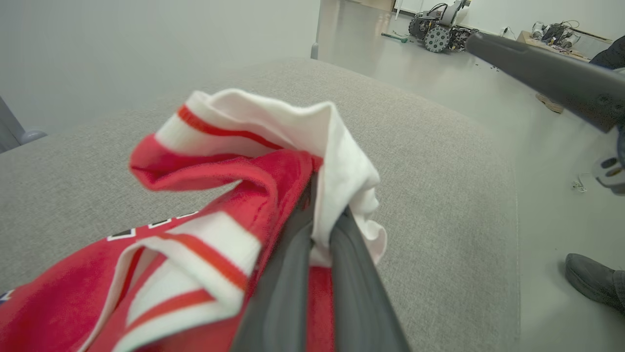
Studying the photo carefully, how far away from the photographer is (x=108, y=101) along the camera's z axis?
0.507m

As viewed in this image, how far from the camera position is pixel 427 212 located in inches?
9.21

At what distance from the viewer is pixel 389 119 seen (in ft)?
1.189

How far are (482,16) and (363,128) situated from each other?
10.088 feet

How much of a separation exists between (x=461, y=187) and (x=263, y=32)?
0.757 m

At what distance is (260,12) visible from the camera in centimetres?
72.6

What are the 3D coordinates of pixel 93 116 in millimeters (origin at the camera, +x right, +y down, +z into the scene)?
(-468, -110, 492)

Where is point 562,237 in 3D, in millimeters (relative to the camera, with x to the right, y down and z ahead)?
(691, 192, 626)

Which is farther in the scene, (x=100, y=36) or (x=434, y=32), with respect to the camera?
(x=434, y=32)

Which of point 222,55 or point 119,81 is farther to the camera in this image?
point 222,55

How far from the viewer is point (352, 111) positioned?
0.366m

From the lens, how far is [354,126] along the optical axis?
12.94 inches

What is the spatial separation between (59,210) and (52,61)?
424 millimetres

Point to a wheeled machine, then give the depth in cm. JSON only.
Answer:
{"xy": [434, 34], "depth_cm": 225.8}

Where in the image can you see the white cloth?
[341, 166]

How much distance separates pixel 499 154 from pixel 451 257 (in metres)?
0.229

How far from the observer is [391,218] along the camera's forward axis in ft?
0.717

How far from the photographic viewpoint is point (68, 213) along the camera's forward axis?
0.557ft

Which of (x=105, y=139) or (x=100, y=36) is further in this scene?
(x=100, y=36)

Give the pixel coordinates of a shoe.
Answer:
(591, 283)
